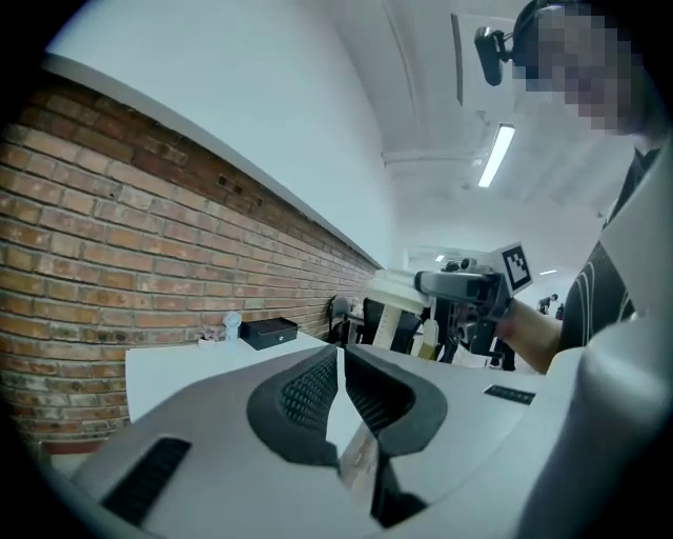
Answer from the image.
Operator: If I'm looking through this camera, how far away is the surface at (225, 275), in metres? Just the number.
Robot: 0.551
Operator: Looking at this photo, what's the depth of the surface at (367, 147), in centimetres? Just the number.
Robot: 134.5
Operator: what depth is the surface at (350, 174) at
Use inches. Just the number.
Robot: 42.9
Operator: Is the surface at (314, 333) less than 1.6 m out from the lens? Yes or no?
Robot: Yes
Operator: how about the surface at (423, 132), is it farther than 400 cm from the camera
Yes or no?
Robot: No
